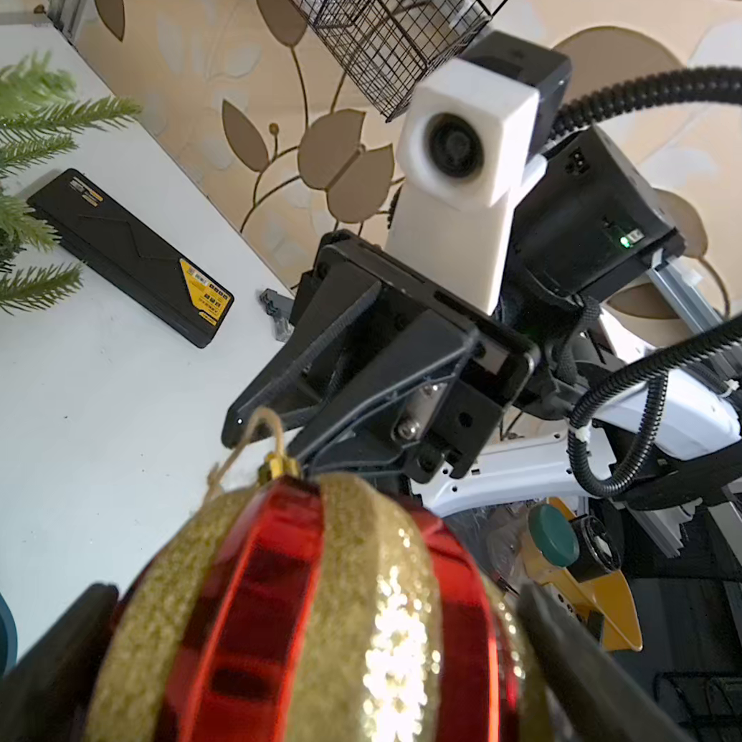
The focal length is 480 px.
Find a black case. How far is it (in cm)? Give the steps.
Pixel: (138, 257)
Edges: (109, 281), (152, 229)
Span in the image = √((152 - 109)² + (281 - 229)²) = 67 px
True span ≈ 8.6 cm
Distance from the camera = focal length × true span / span in the image = 480 × 8.6 / 67 = 61.6 cm
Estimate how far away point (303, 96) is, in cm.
68.8
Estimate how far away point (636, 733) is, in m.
0.063
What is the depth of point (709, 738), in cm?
232.8
